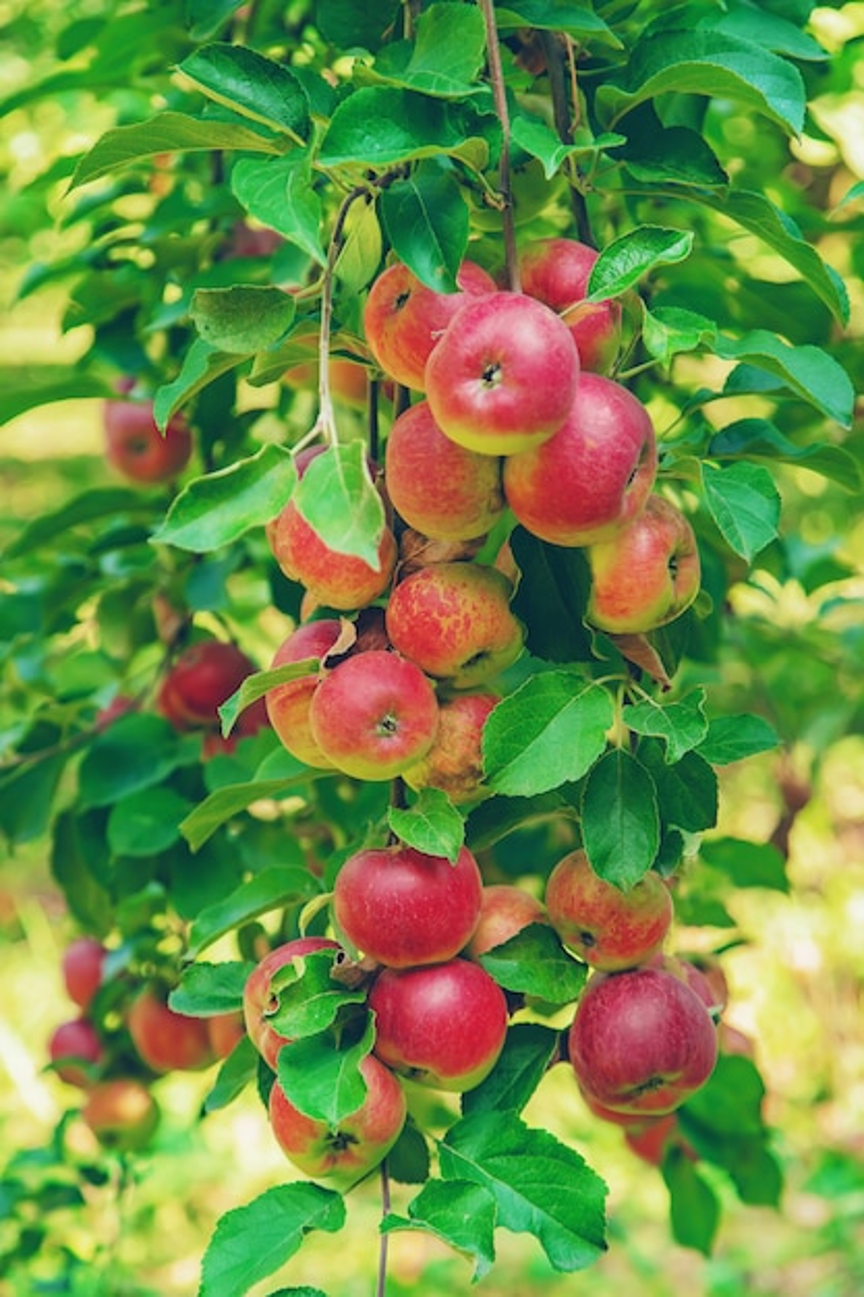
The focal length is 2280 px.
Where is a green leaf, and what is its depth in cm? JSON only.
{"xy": [166, 143], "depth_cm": 97.3}
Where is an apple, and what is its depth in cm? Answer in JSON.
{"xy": [587, 469], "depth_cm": 91.0}
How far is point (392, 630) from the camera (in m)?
0.970
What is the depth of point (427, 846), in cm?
92.5
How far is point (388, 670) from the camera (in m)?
0.944
